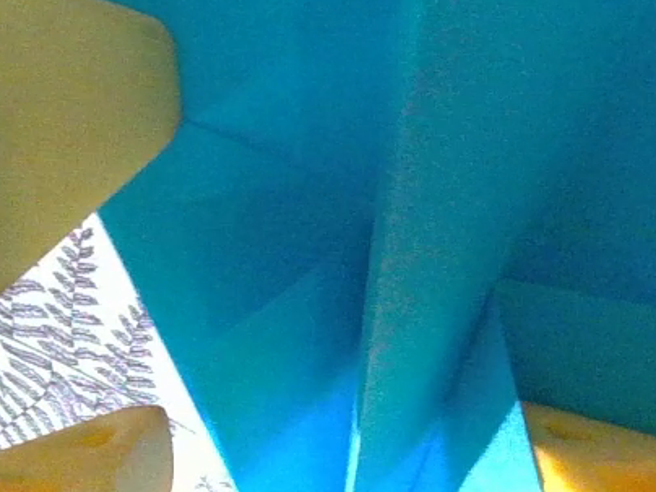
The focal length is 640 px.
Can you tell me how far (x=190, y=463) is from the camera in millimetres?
139

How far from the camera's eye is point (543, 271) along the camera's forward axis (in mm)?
90

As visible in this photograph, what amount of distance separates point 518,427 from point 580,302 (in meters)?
0.020

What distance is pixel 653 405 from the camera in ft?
0.281

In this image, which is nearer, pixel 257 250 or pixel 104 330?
pixel 257 250

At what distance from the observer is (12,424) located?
15.9 cm

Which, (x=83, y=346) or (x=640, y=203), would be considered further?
(x=83, y=346)

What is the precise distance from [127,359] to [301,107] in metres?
0.079

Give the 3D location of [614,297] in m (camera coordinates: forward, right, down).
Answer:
(0.088, 0.039, 0.007)

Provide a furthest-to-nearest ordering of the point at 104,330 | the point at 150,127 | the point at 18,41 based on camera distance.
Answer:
1. the point at 104,330
2. the point at 150,127
3. the point at 18,41

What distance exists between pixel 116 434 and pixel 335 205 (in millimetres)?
42

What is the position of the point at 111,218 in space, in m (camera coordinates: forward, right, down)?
(0.086, -0.030, -0.004)

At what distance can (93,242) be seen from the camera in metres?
0.133

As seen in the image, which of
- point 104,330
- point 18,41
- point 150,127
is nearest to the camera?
point 18,41

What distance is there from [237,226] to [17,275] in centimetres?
3.4

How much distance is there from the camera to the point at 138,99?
7.5 cm

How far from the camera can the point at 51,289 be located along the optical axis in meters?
0.141

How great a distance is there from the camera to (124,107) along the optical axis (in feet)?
0.237

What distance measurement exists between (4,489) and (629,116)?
87 mm

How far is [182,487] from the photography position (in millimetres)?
142

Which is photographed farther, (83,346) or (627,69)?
(83,346)

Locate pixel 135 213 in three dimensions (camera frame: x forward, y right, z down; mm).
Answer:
(86, -26, -5)
